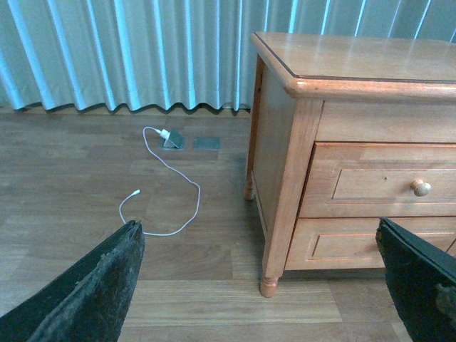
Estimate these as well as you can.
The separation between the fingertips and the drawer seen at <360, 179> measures 0.42 m.
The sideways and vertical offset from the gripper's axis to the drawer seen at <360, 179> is 0.21 m to the right and 0.17 m down.
